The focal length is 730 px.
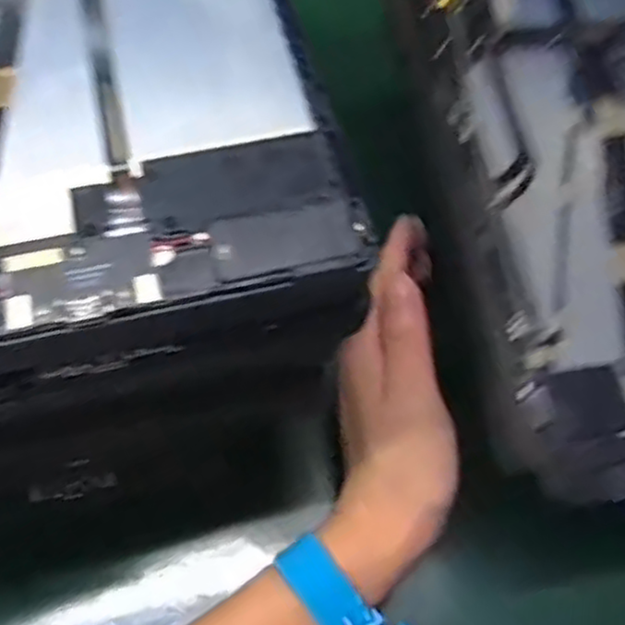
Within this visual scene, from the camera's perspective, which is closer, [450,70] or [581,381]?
[581,381]

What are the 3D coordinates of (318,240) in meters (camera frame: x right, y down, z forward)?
(0.001, -0.019, 0.185)

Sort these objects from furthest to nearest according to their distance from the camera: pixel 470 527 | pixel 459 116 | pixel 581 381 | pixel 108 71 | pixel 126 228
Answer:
pixel 470 527 > pixel 459 116 > pixel 581 381 > pixel 108 71 > pixel 126 228

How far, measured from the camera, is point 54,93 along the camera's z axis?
20.5 centimetres

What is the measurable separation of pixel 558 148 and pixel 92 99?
0.615ft

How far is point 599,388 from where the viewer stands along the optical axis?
26.8 centimetres

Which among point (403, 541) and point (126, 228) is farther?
point (403, 541)

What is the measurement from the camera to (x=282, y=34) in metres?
0.22

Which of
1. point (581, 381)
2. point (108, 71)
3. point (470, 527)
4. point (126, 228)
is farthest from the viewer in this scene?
point (470, 527)

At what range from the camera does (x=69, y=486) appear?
31.8cm

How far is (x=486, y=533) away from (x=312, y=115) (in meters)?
0.26

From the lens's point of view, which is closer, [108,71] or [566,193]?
[108,71]

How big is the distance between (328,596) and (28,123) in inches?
8.35

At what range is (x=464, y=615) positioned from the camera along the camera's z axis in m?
0.39

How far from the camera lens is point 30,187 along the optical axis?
0.622ft

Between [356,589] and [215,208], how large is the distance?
18.3 centimetres

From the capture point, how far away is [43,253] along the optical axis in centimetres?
18.1

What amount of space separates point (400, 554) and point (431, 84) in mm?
194

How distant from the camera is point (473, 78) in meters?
0.30

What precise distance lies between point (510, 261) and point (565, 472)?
7.9 centimetres

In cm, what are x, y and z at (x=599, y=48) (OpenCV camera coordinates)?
(12.4, -11.5, 31.3)

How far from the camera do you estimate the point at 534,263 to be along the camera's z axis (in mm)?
283

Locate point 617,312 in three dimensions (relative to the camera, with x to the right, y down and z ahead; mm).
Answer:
(112, -1, 277)
